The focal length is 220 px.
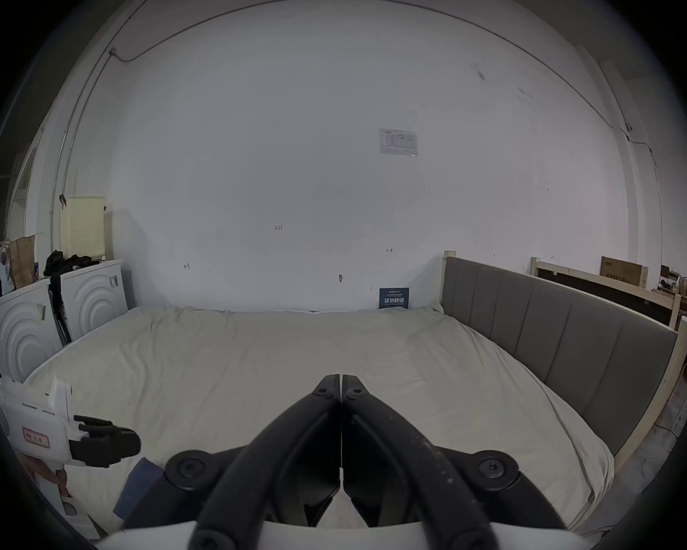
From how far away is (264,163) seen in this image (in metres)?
1.073

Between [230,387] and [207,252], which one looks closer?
[230,387]

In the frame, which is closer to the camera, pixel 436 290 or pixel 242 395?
pixel 242 395

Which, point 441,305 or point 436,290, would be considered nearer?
point 441,305

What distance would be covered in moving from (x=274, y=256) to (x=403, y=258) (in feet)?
2.366

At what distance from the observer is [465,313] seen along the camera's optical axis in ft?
2.838

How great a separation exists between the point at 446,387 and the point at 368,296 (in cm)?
76.2

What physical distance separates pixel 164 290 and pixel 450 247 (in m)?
1.894

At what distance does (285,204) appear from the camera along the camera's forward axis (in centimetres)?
112.0

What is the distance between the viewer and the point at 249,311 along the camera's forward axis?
1.209 metres

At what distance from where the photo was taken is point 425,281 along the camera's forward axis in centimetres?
122.2

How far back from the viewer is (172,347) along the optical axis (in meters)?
0.651

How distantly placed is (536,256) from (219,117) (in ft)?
7.898

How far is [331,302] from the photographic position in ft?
3.998

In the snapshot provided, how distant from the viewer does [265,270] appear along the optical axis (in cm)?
117.3

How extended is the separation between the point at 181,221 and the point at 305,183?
826 mm

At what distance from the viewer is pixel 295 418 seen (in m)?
0.066

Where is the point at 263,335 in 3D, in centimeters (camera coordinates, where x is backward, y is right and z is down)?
(-84.8, -33.7, 25.0)

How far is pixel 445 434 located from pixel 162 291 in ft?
5.578

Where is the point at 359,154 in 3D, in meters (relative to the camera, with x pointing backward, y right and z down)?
(-1.087, 0.089, -0.671)

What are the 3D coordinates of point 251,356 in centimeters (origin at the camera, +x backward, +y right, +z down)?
(-67.3, -31.8, 27.9)
